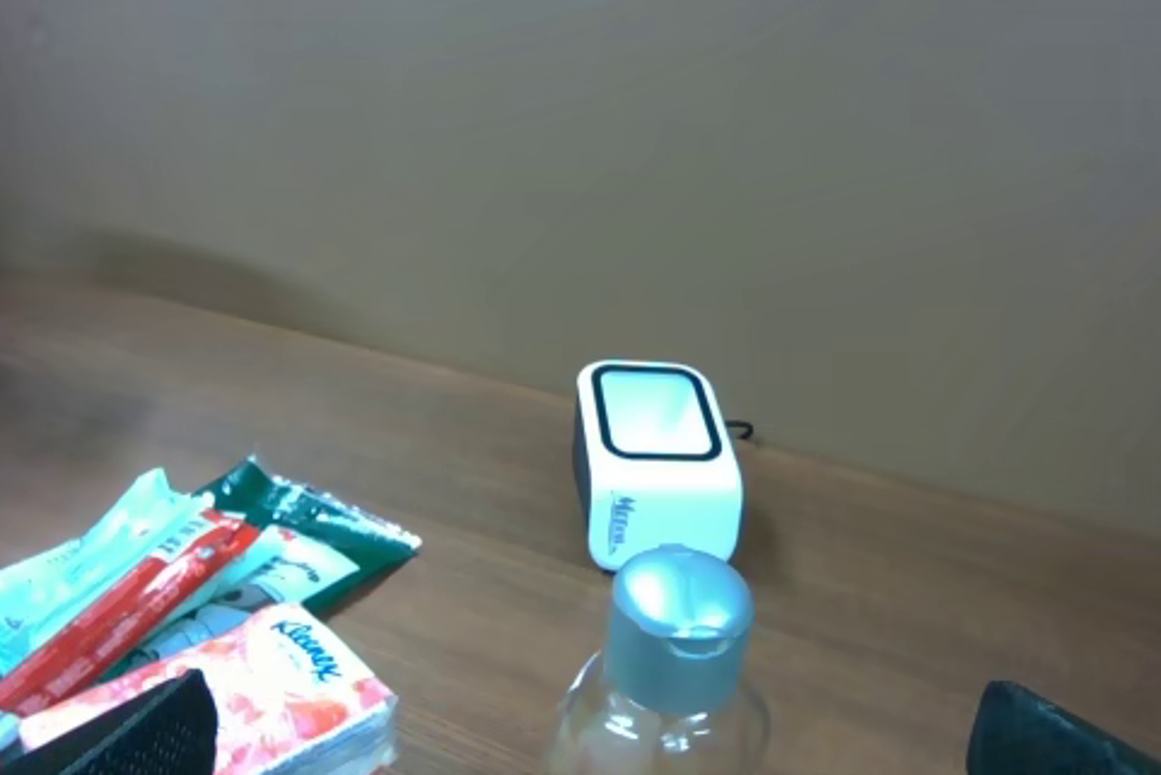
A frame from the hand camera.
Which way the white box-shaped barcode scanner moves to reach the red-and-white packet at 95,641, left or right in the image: left.
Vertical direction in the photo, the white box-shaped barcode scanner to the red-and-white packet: down.
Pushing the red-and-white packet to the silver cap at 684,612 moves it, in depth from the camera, closer
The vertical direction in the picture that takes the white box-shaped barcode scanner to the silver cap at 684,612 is down.
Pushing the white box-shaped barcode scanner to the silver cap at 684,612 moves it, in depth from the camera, closer
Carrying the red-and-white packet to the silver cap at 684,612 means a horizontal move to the right in the frame.
